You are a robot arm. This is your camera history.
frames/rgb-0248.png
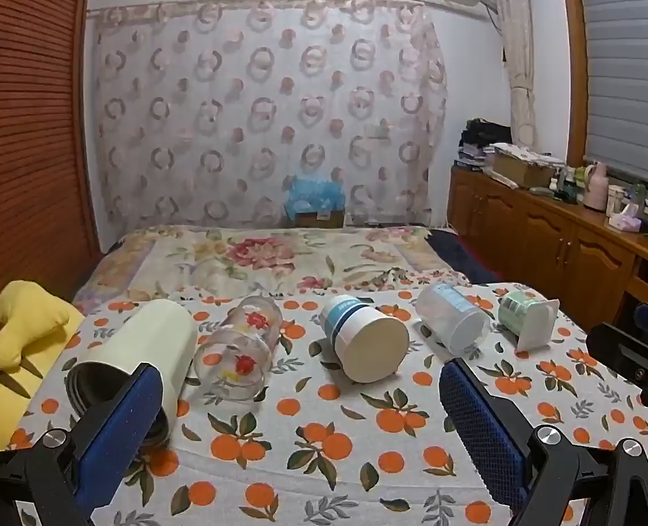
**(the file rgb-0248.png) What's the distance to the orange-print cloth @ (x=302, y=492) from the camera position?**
21.1 centimetres.

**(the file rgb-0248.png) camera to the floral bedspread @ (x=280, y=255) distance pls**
129.7 centimetres.

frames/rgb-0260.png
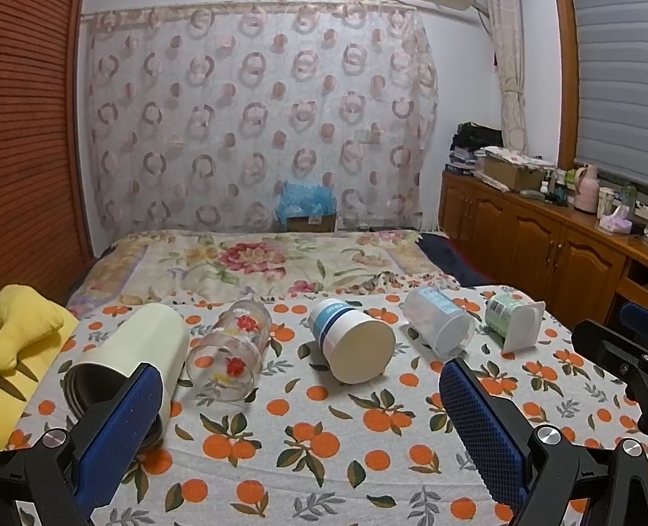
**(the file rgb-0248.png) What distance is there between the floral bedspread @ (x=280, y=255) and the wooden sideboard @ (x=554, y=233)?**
127.0 centimetres.

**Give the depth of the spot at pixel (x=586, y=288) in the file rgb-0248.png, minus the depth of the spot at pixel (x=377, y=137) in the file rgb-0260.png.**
-96.2 centimetres.

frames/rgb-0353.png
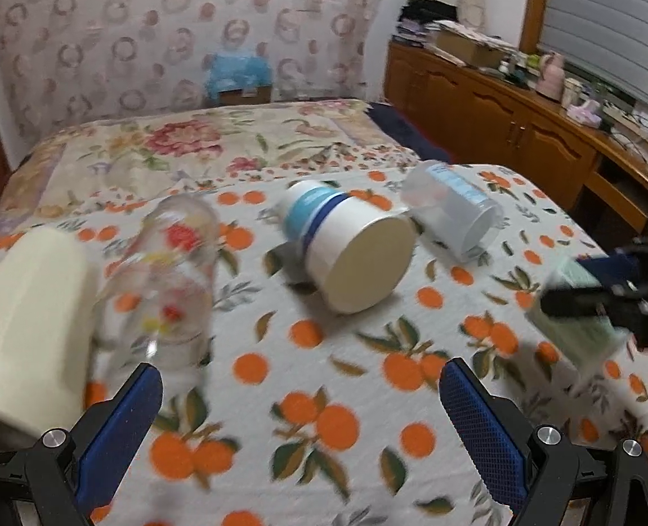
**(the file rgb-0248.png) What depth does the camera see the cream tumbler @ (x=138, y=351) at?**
22.6 centimetres.

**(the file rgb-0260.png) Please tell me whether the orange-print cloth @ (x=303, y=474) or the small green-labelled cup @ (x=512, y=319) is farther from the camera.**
The small green-labelled cup.

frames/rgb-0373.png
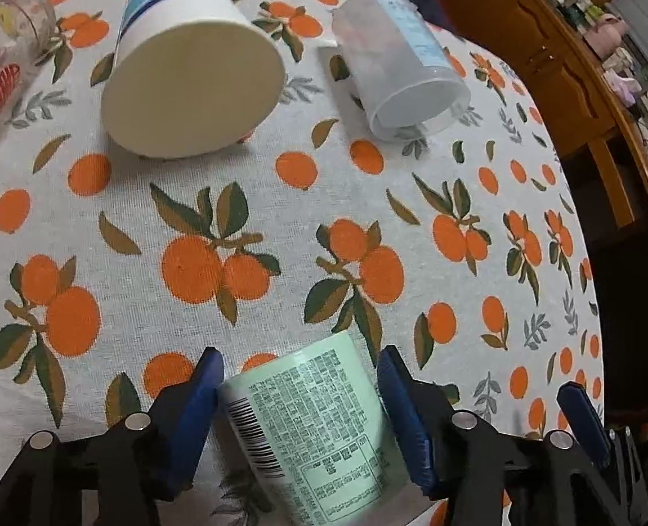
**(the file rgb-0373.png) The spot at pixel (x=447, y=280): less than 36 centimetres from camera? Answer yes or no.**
Yes.

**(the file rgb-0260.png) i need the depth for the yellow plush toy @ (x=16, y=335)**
39.5 centimetres.

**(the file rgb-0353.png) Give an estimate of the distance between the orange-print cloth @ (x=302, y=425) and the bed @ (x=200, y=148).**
99.7 centimetres.

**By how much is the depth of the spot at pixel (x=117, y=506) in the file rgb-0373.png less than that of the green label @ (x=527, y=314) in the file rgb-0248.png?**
31.0 centimetres.

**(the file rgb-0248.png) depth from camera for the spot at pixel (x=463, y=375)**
9.4 centimetres.

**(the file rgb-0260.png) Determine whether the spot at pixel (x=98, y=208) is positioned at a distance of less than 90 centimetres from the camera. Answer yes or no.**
No.

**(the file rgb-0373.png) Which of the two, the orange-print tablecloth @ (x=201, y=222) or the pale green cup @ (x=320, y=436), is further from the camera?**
The orange-print tablecloth.

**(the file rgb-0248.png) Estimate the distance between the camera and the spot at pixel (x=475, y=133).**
203.4 centimetres.

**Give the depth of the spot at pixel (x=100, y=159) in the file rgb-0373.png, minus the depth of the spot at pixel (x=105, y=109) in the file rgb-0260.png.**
-160.1 centimetres.

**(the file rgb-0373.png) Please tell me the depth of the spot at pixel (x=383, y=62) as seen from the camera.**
15.2 centimetres.

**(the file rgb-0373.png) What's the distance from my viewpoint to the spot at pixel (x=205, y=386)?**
9.4 centimetres.

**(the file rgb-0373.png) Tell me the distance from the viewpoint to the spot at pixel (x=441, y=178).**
19.9 centimetres.

